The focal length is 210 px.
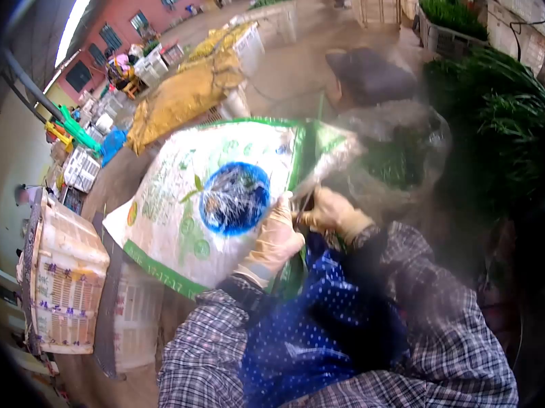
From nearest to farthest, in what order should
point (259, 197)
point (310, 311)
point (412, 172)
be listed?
1. point (310, 311)
2. point (259, 197)
3. point (412, 172)

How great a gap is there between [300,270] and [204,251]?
0.728 ft

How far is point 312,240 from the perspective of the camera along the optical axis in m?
0.431

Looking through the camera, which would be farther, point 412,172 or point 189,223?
point 412,172

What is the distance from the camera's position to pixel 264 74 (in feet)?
4.308

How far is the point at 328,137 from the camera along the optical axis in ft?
1.385

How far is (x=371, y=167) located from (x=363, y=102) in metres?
0.265

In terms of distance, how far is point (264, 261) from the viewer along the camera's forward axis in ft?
1.043

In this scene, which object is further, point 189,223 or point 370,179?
point 370,179

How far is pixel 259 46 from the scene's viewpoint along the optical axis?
1372 millimetres

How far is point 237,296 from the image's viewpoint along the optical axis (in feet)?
0.940

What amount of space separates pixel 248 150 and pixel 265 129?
0.083 metres

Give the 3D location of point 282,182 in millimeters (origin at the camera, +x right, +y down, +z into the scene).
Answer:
(23, -48, 458)

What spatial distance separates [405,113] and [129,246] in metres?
1.180

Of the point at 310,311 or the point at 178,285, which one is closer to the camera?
the point at 310,311

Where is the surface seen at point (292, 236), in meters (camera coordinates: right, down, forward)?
(0.033, 0.055, 0.353)

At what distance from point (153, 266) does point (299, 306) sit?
16.91 inches

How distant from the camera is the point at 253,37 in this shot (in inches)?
48.66

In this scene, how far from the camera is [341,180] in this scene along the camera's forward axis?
29.35 inches

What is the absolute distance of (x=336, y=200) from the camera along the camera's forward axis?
0.383m

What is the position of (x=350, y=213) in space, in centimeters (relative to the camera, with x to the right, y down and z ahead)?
(13.9, 1.8, 35.4)

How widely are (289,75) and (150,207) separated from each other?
1.218 meters

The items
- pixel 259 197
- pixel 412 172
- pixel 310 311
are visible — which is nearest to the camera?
pixel 310 311
